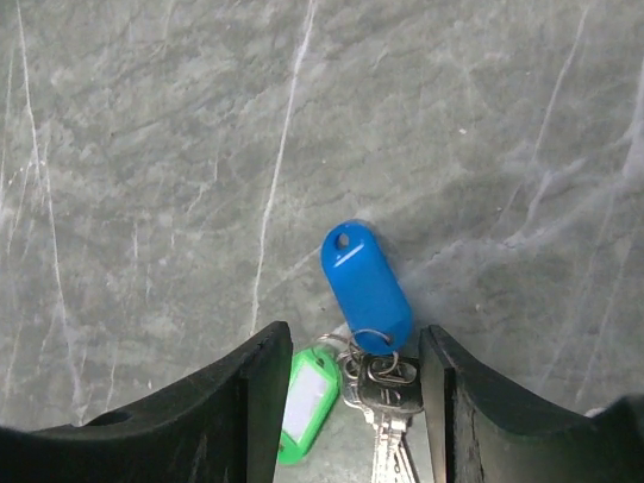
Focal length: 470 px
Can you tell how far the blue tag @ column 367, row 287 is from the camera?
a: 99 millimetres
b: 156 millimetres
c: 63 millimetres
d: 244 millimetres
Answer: b
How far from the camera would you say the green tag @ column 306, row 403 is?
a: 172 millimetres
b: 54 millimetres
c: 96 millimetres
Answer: a
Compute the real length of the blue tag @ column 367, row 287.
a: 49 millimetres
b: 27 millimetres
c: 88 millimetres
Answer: a
